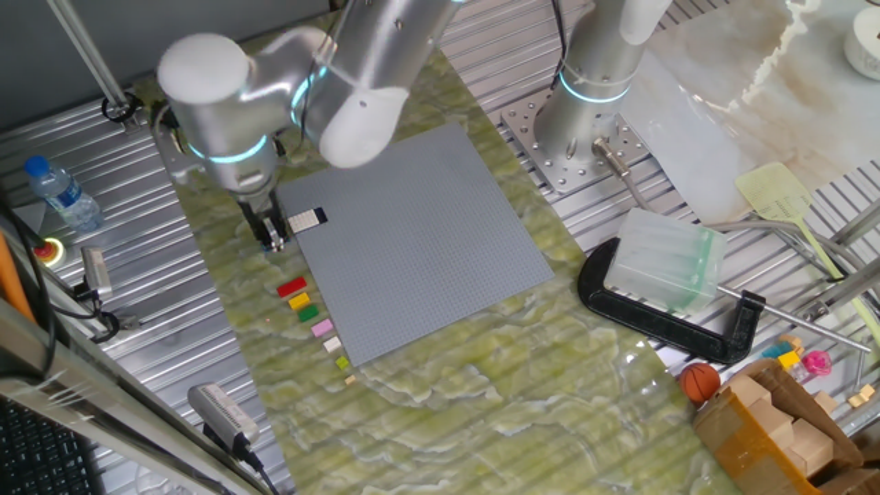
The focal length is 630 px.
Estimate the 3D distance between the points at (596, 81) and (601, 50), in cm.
6.6
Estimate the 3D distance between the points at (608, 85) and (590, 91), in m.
0.031
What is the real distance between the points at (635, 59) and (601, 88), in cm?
6.9
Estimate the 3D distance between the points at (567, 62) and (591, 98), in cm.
7.4
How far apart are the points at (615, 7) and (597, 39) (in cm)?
7.4
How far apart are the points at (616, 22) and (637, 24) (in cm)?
3.0
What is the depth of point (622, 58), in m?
0.993
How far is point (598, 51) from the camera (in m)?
0.990
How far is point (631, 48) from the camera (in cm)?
97.9
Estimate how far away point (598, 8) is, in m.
0.938
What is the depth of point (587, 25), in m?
0.981
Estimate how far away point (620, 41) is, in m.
0.960
